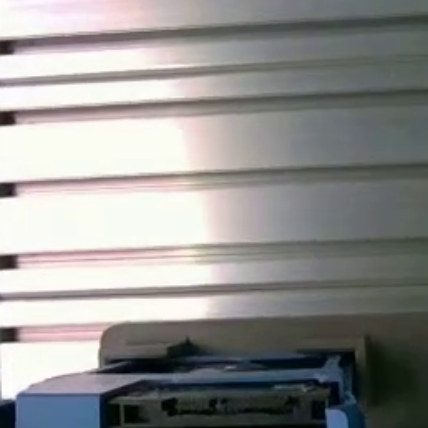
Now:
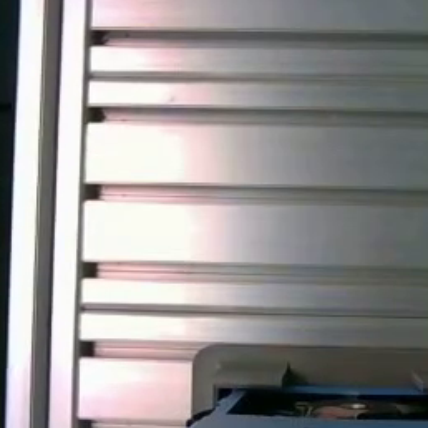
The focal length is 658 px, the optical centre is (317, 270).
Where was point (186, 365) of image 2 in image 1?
[96, 344]
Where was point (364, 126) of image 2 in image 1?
[248, 112]
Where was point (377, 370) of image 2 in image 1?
[271, 339]
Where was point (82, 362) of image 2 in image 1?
[2, 347]
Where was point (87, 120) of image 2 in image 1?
out of view
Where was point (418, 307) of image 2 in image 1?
[308, 278]
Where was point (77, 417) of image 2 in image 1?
[0, 398]
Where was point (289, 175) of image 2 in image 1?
[181, 162]
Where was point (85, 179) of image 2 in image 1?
out of view
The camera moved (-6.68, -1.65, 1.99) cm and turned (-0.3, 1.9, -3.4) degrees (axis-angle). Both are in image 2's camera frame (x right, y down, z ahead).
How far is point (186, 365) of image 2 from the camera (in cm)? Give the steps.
In image 1: (96, 344)
Lens distortion: small
Corrected for the turn = (96, 344) rotated by (0.3, -1.9, 3.4) degrees = (68, 327)
Shift in x = 68 − 186 = -118 px
Pixels from centre = 68 − 317 = -249 px
Depth = (focal length × move right − pixels from centre × move ahead) / shift = (658 × (-6.68) − (-249) × 1.99) / (-118) = (-4395.44 − (-495.51)) / (-118) = -3899.93 / (-118) = 33.1 cm
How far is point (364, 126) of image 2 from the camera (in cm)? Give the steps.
In image 1: (248, 112)
Lens distortion: small
Corrected for the turn = (248, 112) rotated by (0.3, -1.9, 3.4) degrees = (235, 103)
Shift in x = 235 − 364 = -129 px
Pixels from centre = 235 − 317 = -82 px
Depth = (focal length × move right − pixels from centre × move ahead) / shift = (658 × (-6.68) − (-82) × 1.99) / (-129) = (-4395.44 − (-163.18)) / (-129) = -4232.26 / (-129) = 32.8 cm
